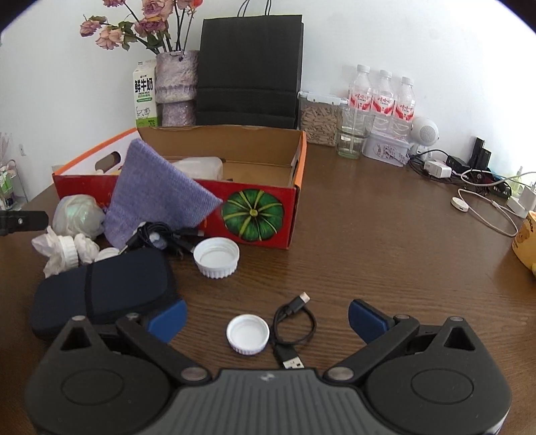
how wide would u say the small white cap is
a: 0.020 meters
b: 0.013 meters
c: 0.031 meters
-> c
Estimate how far the small white cap at pixel (248, 334) lies from the red cardboard box at pixel (261, 218) in the physical scene.
a: 0.181 meters
b: 0.107 meters
c: 0.303 meters
-> b
depth of the small white cap
a: 0.305 meters
b: 0.168 meters
-> b
